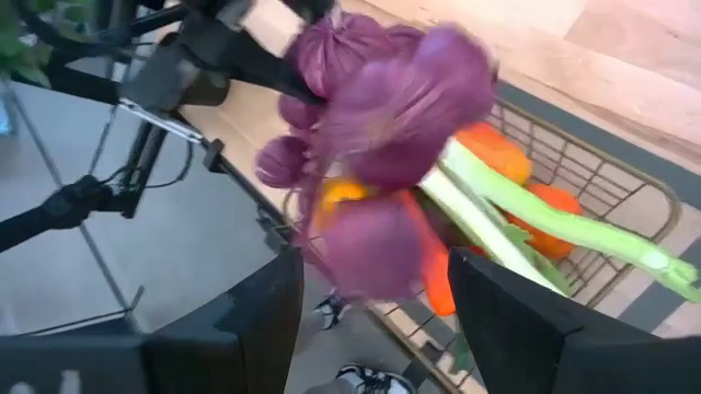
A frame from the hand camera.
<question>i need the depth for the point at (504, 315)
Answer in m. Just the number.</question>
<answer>0.08</answer>
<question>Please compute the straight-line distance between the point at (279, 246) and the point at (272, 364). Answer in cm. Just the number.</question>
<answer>43</answer>
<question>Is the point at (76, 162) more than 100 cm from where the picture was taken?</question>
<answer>Yes</answer>
